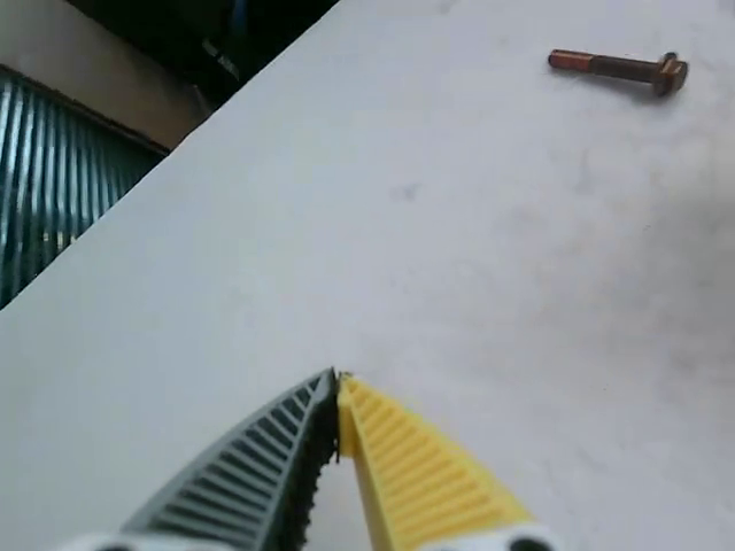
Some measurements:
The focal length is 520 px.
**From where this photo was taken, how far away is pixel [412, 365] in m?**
approx. 0.273 meters

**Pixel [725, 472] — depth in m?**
approx. 0.191 meters

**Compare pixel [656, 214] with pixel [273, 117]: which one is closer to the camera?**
pixel [656, 214]

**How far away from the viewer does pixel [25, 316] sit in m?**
approx. 0.550 meters

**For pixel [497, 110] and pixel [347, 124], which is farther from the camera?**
pixel [347, 124]

